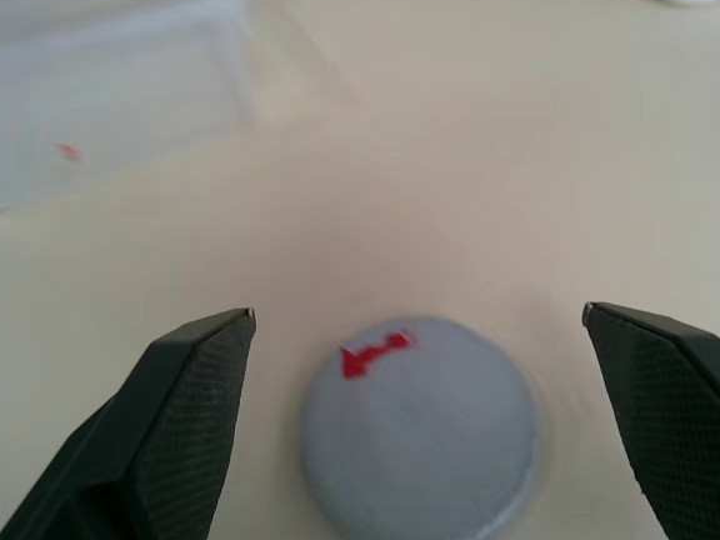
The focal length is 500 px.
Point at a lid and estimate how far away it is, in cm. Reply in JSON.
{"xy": [419, 436], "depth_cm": 10.0}
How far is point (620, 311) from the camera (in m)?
0.088
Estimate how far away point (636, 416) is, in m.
0.081
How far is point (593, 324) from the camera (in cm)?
9.4
